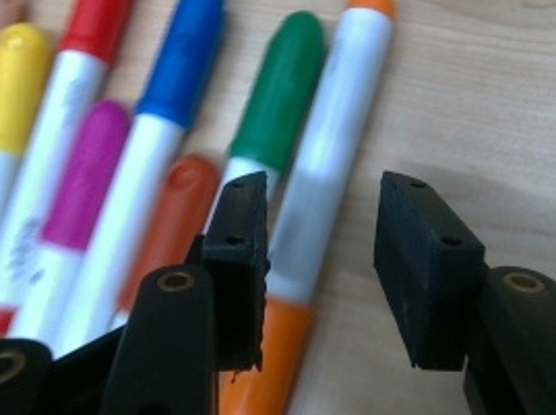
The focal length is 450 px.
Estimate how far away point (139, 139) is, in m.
0.130
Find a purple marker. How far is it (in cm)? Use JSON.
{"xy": [65, 238], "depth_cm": 12.9}
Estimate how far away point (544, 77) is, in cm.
11.9
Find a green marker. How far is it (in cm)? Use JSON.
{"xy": [261, 145], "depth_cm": 12.0}
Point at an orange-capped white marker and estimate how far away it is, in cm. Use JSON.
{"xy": [253, 397], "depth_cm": 10.8}
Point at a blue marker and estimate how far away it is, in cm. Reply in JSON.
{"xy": [182, 67], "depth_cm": 13.3}
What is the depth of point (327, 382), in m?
0.118
